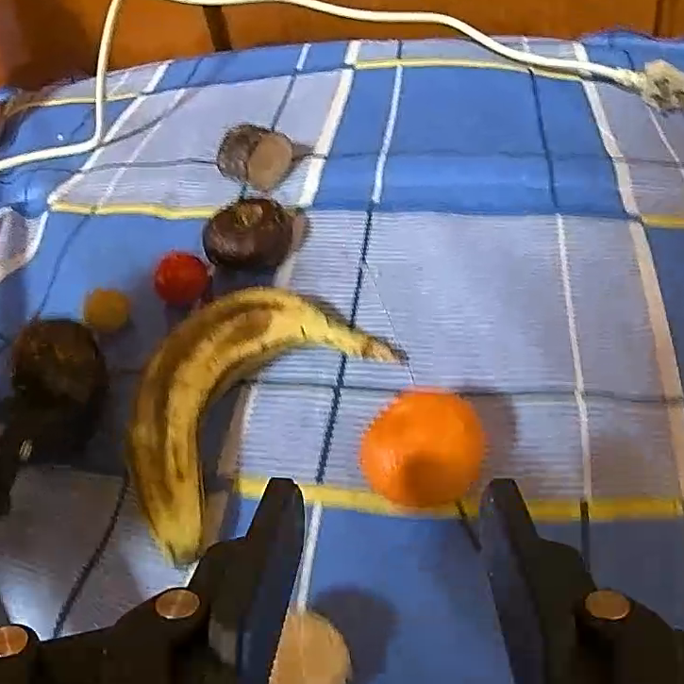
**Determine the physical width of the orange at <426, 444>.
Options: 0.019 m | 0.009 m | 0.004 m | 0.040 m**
0.040 m

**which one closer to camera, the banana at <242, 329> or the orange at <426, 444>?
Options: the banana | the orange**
the orange

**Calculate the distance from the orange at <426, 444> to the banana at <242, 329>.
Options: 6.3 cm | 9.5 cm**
9.5 cm

